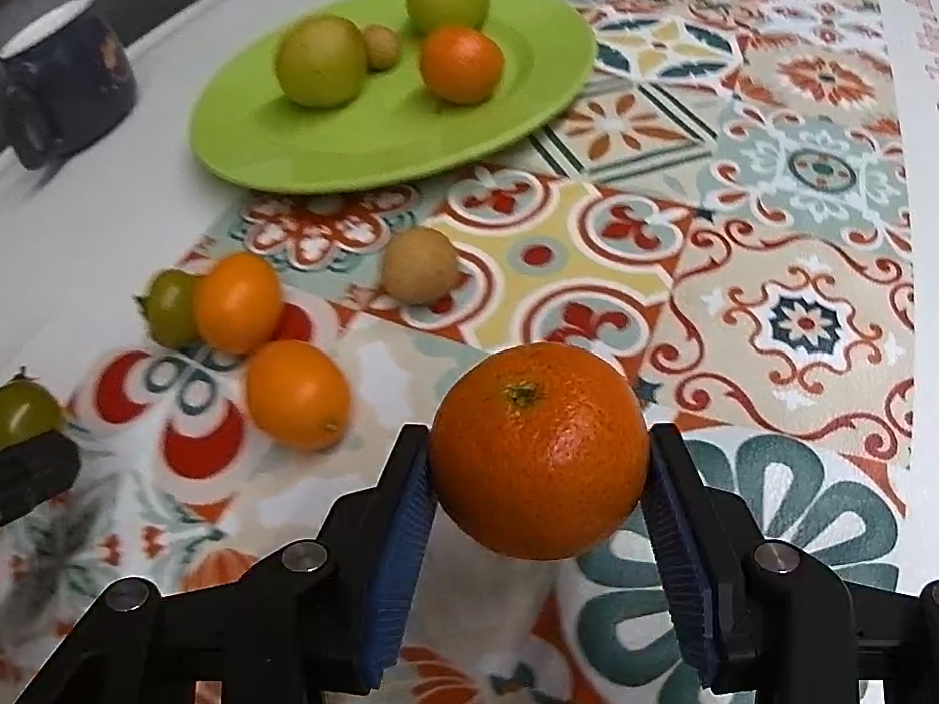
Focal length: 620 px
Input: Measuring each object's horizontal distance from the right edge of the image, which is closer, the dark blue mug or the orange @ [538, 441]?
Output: the orange
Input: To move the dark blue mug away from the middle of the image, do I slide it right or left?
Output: left
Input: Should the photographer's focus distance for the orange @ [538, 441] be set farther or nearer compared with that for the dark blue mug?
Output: nearer
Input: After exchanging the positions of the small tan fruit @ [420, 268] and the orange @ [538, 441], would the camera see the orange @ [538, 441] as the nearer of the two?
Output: no
